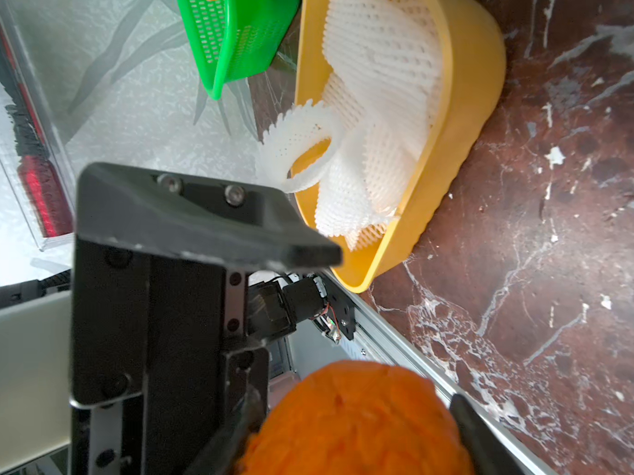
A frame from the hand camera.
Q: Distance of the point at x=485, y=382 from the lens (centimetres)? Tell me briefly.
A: I'd say 26.2 centimeters.
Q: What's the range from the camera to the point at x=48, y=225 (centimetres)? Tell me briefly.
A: Around 54.1 centimeters.
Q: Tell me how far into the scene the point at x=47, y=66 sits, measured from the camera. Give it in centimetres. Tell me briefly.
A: Around 55.6 centimeters.
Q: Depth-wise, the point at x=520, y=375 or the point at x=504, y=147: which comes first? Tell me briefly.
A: The point at x=504, y=147.
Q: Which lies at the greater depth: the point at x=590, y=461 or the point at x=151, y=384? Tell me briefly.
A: The point at x=590, y=461 is deeper.
